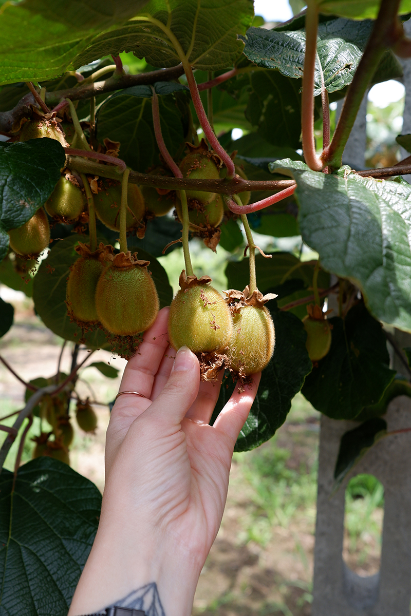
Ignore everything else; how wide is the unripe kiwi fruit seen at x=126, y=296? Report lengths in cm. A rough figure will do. 4 centimeters
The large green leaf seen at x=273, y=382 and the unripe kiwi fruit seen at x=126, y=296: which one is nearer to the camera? the unripe kiwi fruit
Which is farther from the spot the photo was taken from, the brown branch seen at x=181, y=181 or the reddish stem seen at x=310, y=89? the brown branch
